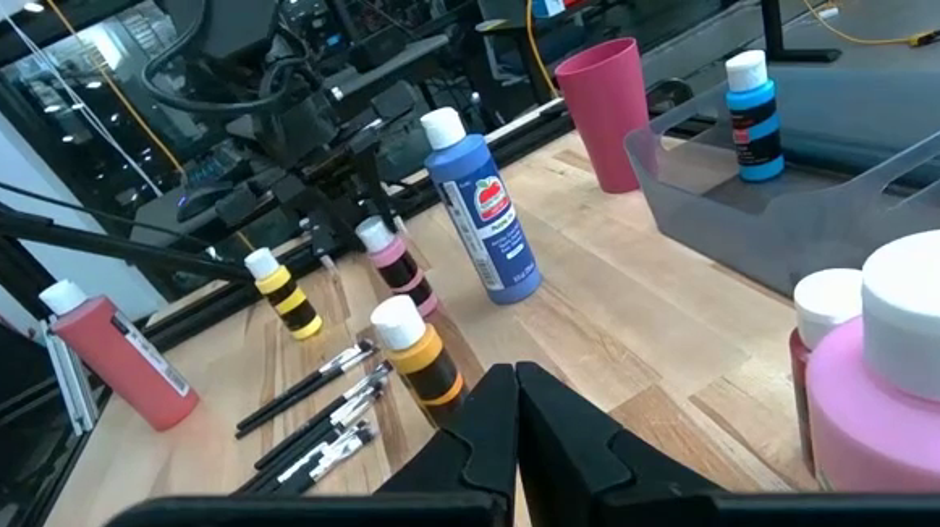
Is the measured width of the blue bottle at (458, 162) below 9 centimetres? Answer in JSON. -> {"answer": true}
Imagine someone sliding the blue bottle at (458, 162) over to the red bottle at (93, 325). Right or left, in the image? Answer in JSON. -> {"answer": "left"}
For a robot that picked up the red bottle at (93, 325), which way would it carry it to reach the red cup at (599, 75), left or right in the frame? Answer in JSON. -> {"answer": "right"}
